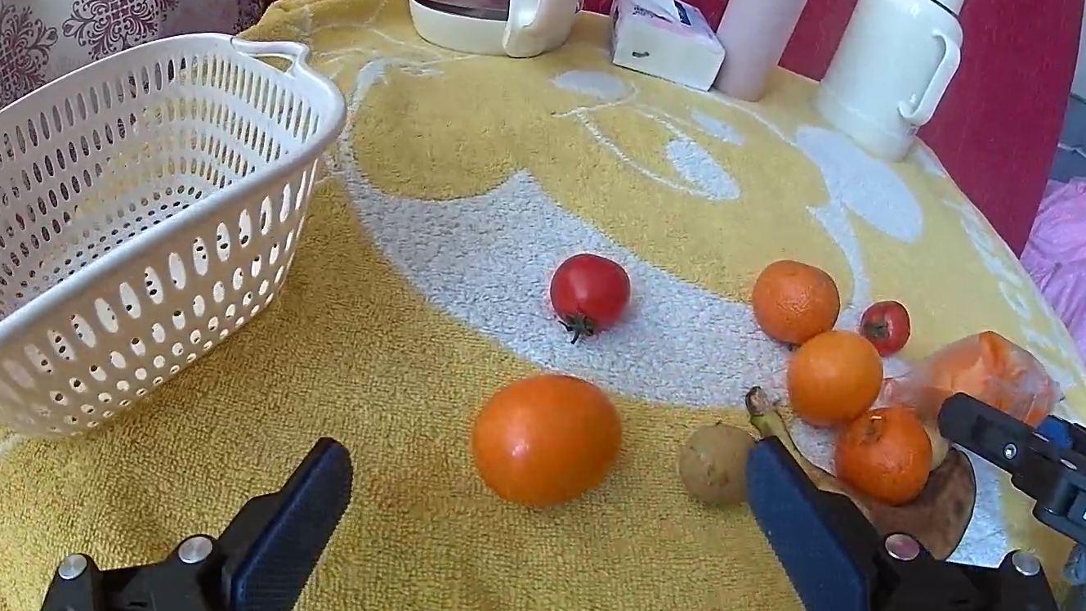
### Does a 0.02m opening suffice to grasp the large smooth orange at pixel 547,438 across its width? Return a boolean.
False

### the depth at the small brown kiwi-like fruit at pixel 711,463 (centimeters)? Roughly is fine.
Around 14cm.

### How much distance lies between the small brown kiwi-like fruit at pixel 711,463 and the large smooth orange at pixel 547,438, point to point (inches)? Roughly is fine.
Best guess: 2in.

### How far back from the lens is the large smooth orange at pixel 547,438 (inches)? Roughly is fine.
5in from the camera.

